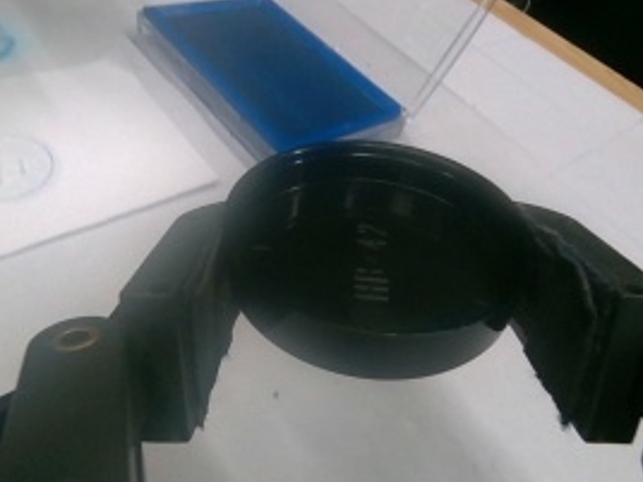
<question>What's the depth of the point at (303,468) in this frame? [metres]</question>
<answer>about 0.160 m</answer>
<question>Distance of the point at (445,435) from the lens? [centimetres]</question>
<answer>about 17.8 cm</answer>
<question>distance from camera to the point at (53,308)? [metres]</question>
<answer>about 0.175 m</answer>
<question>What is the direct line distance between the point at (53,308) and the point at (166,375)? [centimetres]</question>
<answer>about 12.4 cm</answer>
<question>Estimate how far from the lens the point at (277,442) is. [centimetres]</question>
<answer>about 16.3 cm</answer>
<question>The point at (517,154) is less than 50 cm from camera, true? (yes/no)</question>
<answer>yes</answer>
